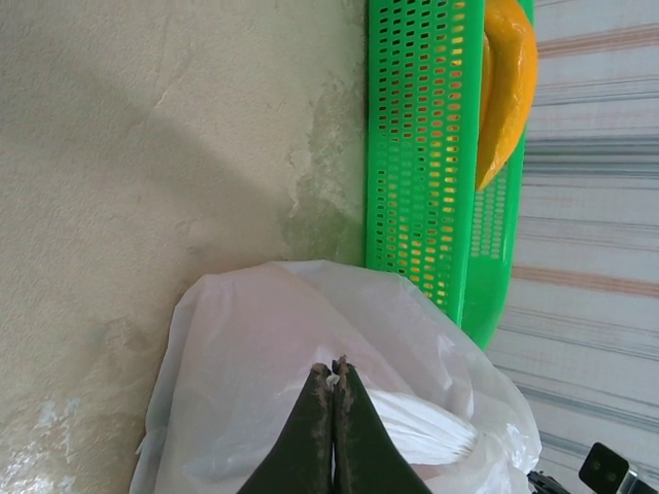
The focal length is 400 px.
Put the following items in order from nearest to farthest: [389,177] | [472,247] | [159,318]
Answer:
1. [159,318]
2. [389,177]
3. [472,247]

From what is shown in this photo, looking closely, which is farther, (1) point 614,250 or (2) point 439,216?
(1) point 614,250

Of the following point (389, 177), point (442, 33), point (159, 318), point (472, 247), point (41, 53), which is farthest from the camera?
point (472, 247)

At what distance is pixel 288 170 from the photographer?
0.863 feet

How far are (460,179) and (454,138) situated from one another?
0.095ft

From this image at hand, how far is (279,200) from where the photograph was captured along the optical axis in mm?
259

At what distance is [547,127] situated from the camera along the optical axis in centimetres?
77.2

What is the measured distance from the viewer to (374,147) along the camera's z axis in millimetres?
335

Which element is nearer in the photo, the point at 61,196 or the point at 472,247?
the point at 61,196

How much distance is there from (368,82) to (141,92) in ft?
0.71

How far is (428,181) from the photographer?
0.30 metres

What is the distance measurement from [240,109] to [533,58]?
1.011ft

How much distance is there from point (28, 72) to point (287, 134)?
14.5 centimetres

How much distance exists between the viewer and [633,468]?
0.36 m

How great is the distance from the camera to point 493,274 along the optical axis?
50.6 cm

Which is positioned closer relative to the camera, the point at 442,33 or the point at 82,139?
the point at 82,139

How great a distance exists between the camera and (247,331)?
0.604 ft

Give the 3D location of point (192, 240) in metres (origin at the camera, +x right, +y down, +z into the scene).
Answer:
(-0.068, -0.002, 0.203)

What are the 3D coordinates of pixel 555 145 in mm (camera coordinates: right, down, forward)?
(472, -203, 816)

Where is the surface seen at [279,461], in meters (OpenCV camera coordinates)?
(-0.007, 0.034, 0.063)

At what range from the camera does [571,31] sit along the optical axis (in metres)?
0.55

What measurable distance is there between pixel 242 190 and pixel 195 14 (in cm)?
9.0

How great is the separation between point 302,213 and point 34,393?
0.587 feet
